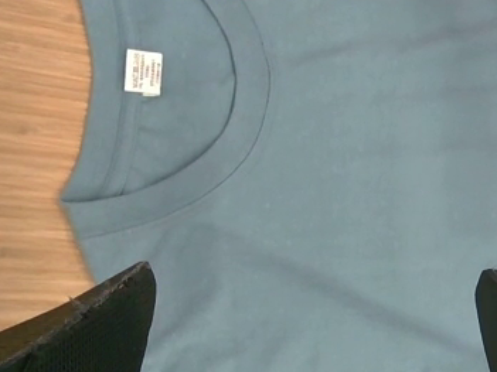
Would a gripper starting at the right edge of the image have less or more risk of hitting the dusty blue-grey t-shirt @ x=426, y=88 than one at the left edge?
Options: less | more
Answer: more
If the gripper's lateral error is its position minus the white label @ x=143, y=64's, with leftward positive in the camera view, is that error positive or negative?
Options: positive | negative
Answer: negative
